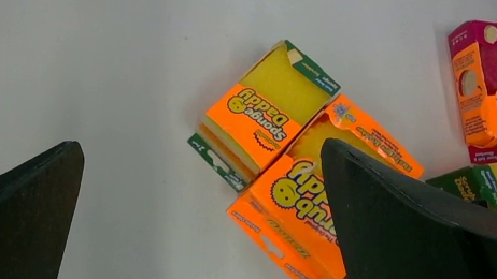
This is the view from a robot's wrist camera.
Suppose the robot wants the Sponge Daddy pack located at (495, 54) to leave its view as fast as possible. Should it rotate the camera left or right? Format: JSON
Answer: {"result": "left"}
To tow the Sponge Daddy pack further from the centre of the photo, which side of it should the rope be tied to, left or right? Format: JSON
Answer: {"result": "right"}
